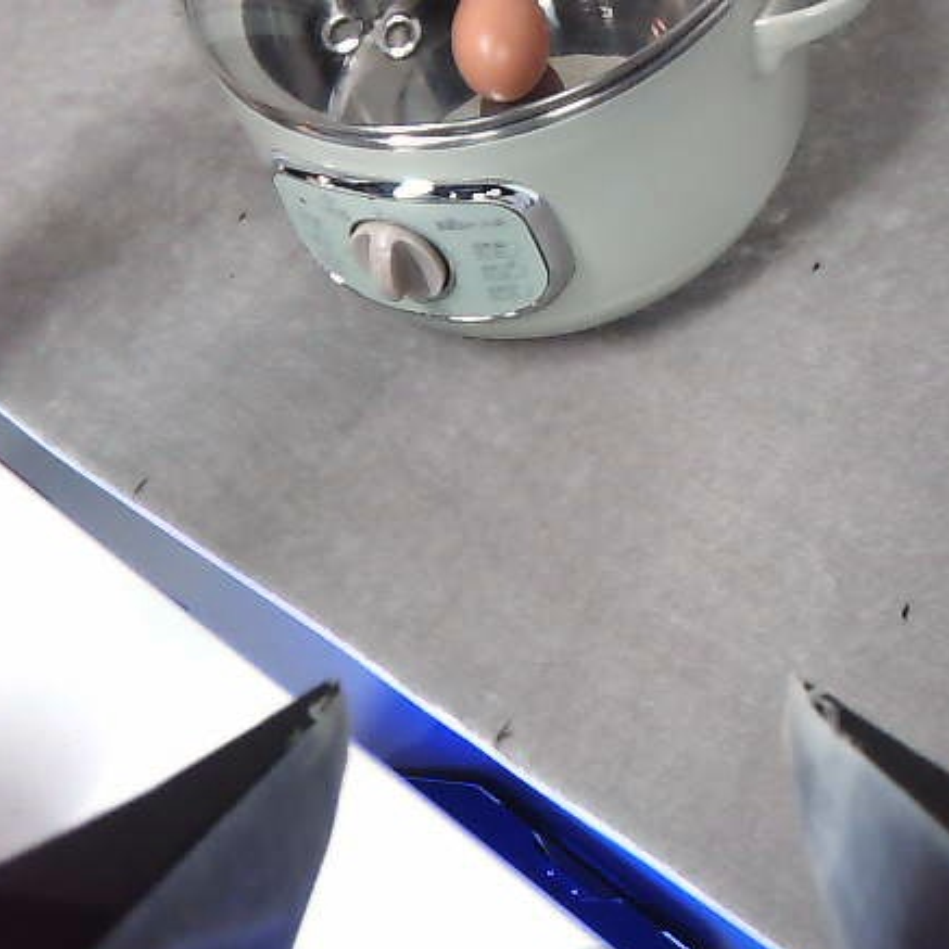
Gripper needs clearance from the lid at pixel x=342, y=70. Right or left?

right

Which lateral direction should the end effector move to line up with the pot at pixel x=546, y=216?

left

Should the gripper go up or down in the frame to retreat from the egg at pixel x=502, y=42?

down

